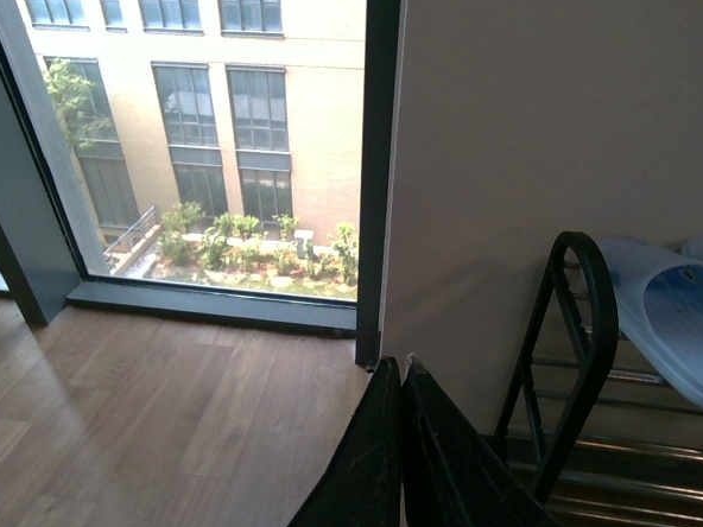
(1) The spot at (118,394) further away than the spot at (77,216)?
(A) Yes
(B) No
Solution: (B) No
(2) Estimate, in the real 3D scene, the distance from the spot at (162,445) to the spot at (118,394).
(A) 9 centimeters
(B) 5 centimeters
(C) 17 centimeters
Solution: (C) 17 centimeters
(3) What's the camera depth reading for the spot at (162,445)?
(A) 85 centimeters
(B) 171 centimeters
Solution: (A) 85 centimeters
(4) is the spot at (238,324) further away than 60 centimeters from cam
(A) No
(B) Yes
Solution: (B) Yes
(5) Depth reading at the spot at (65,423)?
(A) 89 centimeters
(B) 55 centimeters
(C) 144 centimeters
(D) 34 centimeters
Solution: (A) 89 centimeters
